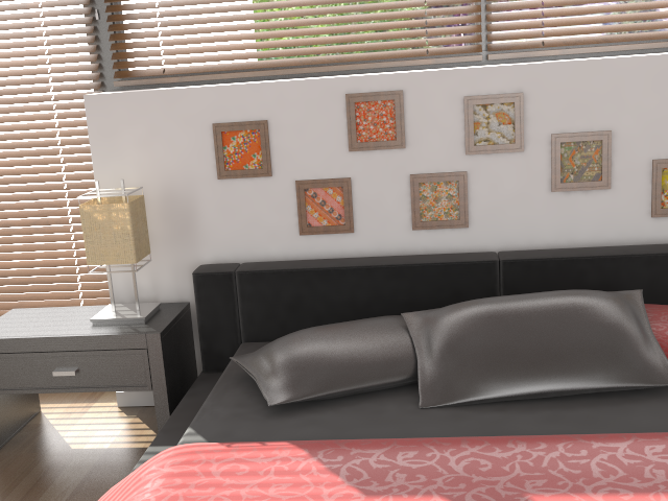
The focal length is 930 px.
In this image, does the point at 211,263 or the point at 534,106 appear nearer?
the point at 534,106

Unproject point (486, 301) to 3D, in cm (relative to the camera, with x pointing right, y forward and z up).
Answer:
(45, 276, -15)

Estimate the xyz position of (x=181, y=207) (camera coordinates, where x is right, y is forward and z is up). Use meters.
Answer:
(-0.57, 3.42, 0.16)

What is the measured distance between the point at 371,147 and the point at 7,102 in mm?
1492

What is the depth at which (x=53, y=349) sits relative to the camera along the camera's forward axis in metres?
3.11

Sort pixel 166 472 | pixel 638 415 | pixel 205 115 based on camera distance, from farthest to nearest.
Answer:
1. pixel 205 115
2. pixel 638 415
3. pixel 166 472

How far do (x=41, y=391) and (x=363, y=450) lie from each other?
1.43 metres

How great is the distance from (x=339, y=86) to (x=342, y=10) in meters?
0.38

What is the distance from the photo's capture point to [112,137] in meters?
3.39

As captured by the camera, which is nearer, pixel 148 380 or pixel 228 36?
pixel 148 380

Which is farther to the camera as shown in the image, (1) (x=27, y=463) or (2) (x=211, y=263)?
(2) (x=211, y=263)

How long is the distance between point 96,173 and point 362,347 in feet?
4.30

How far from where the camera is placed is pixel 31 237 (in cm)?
381

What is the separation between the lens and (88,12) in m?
3.58

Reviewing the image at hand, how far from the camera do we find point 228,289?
10.7ft

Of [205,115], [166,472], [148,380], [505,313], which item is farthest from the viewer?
[205,115]

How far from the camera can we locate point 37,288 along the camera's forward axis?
3.85 metres

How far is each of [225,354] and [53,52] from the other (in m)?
1.37

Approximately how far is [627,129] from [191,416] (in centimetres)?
176

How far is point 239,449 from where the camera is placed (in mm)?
2285

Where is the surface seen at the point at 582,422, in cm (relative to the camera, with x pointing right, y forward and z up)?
(65, 240, -45)

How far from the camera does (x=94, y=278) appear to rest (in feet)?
12.5

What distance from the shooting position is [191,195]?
11.2ft
